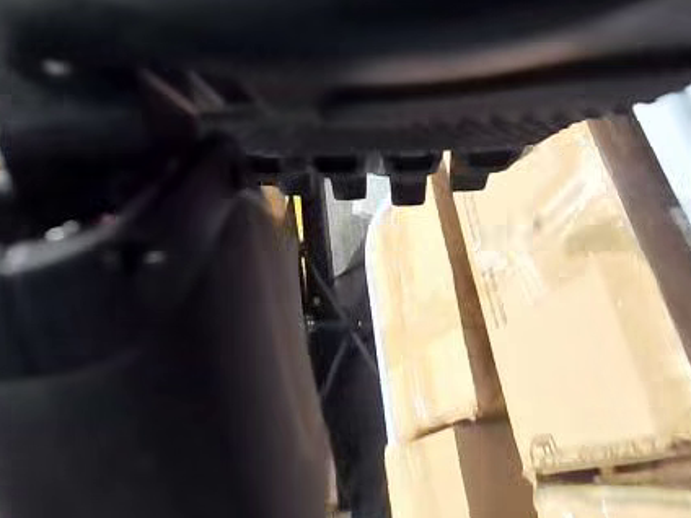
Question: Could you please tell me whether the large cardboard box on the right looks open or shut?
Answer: It looks shut, as no open flaps can be seen on it.

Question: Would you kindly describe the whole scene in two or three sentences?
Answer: Dark, blurry equipment fills the top and left of the view, with a row of black, tooth-like blocks along its lower edge. To the right, brightly lit brown cardboard boxes are stacked and appear tilted in the frame. Between the equipment and the boxes is a narrow, dark gap with a small strip of yellow near its top.

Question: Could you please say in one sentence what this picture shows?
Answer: It shows a close, somewhat blurry view past dark equipment with a row of blocky teeth, with several brown cardboard boxes behind it.

Question: Is the spot at column 610, row 127 less than 0.5 meters away from where the picture was taken? (Y/N)
Answer: Y.

